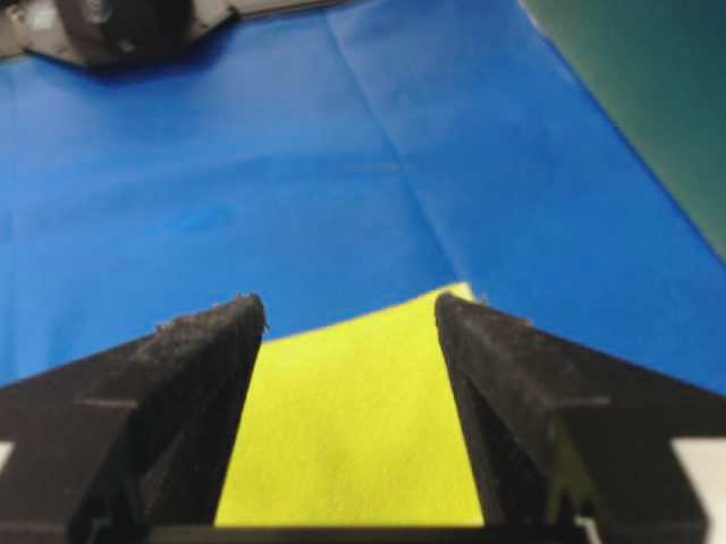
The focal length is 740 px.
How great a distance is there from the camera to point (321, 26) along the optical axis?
68.1 centimetres

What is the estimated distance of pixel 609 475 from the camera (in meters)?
0.08

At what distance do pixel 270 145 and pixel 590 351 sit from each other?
1.563 ft

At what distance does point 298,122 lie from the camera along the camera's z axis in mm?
582

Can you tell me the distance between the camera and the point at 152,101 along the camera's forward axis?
0.61 metres

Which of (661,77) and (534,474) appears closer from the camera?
(534,474)

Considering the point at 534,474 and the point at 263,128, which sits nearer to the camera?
the point at 534,474

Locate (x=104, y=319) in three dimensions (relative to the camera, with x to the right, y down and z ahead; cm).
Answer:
(-15.6, 2.3, 45.5)

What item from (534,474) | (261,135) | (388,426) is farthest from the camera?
(261,135)

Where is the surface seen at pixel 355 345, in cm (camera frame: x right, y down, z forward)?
(-0.2, 3.6, 42.8)

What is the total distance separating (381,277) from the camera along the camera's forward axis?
470 millimetres

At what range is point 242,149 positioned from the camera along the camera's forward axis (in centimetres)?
56.3

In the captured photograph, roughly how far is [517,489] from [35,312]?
411mm

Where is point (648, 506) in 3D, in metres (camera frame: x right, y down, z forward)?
(0.030, 0.023, 0.076)

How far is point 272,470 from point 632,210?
11.86 inches

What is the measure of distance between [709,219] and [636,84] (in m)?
0.15

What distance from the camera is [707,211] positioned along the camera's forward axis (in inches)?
19.54

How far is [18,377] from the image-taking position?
428 mm

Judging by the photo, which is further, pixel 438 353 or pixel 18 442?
pixel 438 353

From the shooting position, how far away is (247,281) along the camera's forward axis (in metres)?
0.47

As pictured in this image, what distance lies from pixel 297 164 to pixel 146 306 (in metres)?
0.16

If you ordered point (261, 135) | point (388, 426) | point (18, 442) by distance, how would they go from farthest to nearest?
point (261, 135) > point (388, 426) > point (18, 442)

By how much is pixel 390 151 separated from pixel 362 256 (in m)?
0.11
